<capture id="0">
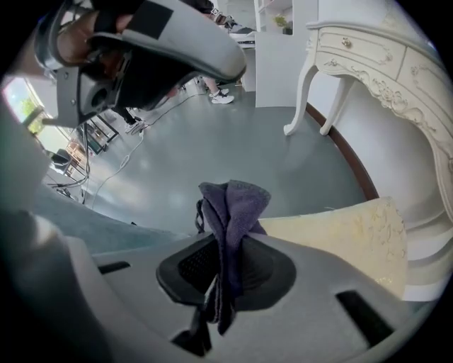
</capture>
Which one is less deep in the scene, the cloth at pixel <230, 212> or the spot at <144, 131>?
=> cloth at pixel <230, 212>
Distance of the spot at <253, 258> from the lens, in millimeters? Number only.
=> 70
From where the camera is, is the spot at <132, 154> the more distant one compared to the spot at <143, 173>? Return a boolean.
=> True
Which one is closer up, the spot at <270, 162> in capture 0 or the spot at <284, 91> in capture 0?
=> spot at <270, 162> in capture 0
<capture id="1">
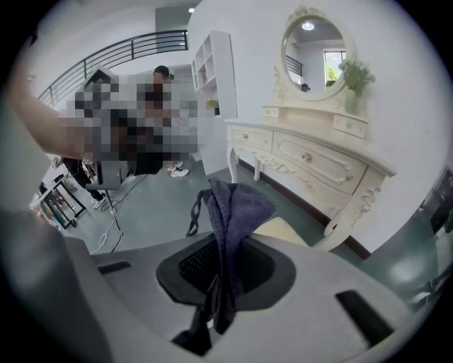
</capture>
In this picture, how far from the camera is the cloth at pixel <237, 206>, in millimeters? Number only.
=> 99
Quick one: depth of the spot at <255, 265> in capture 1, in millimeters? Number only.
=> 67
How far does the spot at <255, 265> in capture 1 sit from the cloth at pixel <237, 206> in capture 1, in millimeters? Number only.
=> 54
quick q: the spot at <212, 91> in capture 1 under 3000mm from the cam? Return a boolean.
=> True
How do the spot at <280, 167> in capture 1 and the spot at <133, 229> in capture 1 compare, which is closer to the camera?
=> spot at <280, 167> in capture 1
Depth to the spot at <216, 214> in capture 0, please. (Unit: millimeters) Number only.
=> 99
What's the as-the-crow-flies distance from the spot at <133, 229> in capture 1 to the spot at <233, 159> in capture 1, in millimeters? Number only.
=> 1281
